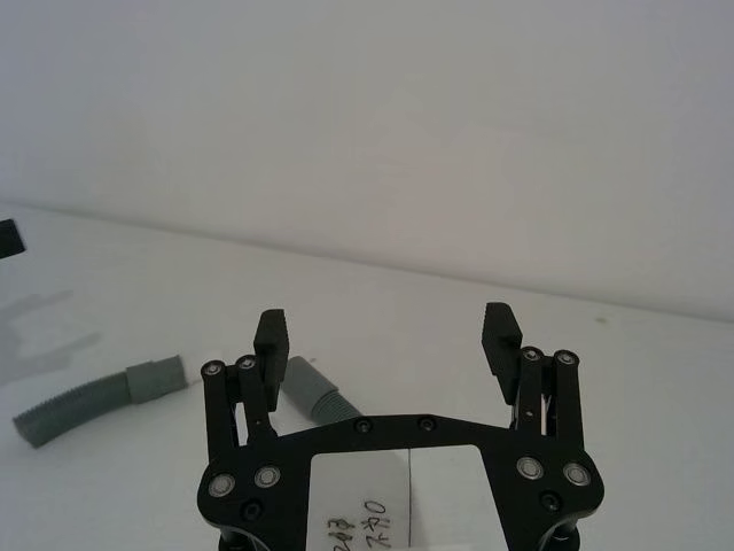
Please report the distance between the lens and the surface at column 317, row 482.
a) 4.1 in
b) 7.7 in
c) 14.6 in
a
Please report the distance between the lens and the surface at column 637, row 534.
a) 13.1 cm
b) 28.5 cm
b
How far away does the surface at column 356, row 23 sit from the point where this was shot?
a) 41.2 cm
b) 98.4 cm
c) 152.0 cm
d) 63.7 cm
a
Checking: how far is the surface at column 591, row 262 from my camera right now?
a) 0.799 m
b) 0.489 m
b
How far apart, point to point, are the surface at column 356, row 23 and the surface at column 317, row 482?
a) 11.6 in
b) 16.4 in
b
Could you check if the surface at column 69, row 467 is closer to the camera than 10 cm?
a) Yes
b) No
b
